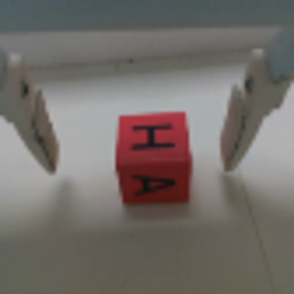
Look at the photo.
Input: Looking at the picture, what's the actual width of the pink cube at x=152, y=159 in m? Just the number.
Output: 0.031
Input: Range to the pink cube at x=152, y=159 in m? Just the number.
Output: 0.161
